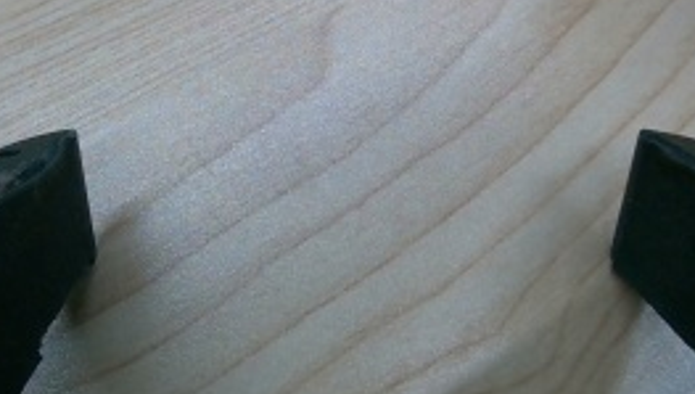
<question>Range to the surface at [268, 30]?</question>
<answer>~11.1 cm.</answer>
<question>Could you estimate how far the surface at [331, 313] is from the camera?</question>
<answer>~9.3 cm.</answer>
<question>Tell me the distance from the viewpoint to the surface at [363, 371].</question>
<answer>~9.0 cm.</answer>
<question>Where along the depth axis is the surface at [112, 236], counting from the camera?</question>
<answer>~9.5 cm.</answer>
